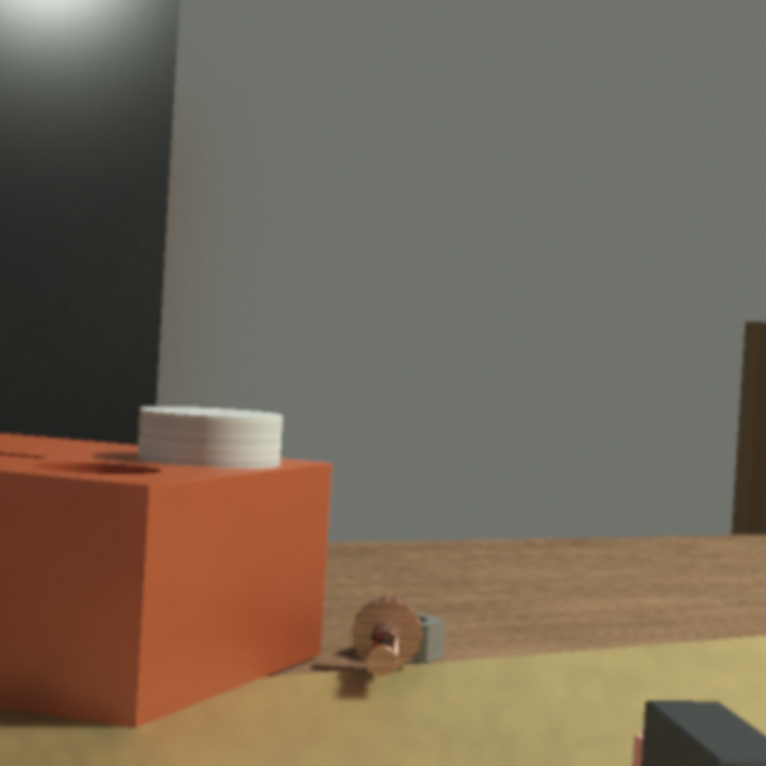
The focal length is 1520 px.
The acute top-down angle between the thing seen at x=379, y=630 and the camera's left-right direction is 88 deg.
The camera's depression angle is 1 deg.
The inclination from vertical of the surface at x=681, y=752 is 1 deg.
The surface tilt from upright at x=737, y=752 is 89 deg.
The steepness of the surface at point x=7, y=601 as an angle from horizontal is 90 deg.
